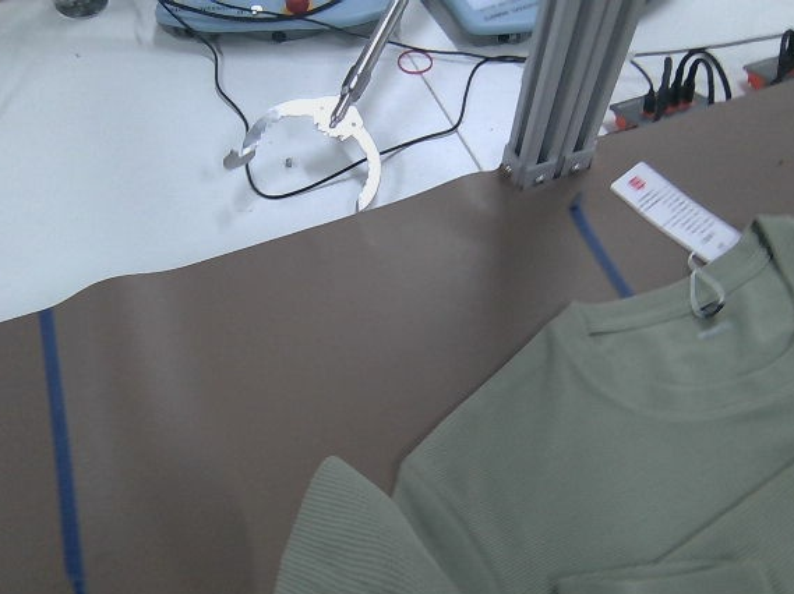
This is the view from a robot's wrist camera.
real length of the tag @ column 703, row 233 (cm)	10
